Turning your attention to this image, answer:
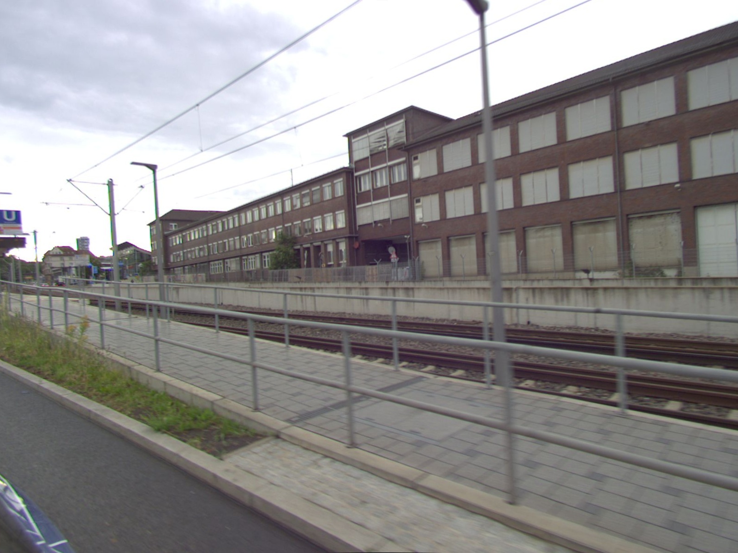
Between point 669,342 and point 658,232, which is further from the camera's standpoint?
point 658,232

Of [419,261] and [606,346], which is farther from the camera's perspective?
[419,261]

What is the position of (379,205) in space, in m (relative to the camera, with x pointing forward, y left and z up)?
(52.51, -1.21, 7.86)

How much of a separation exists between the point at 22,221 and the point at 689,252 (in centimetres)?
3629

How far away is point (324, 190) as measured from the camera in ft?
196

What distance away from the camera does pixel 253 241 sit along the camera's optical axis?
76.8 m

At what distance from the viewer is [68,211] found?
2582 cm

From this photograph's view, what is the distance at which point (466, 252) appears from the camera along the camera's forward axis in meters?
43.1

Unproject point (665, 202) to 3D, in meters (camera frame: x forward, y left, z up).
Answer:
(30.50, -20.12, 4.89)

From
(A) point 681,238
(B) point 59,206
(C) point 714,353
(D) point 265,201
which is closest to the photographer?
(C) point 714,353

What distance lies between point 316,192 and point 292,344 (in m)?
51.2

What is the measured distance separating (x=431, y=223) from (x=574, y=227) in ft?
47.5

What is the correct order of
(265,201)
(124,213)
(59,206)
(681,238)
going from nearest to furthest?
(59,206) < (124,213) < (681,238) < (265,201)

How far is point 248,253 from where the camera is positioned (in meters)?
78.6

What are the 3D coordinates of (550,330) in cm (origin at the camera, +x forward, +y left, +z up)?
(1251, -502, -144)

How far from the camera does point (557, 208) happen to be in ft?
118

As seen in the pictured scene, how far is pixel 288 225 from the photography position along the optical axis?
6721 centimetres

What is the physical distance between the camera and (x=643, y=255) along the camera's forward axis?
31.9 meters

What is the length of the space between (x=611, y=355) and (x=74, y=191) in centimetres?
2770

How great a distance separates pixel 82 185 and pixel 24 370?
22.0m

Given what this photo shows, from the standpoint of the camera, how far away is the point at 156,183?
12.1 meters

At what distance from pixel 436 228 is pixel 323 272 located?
1530cm

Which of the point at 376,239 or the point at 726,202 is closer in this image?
the point at 726,202
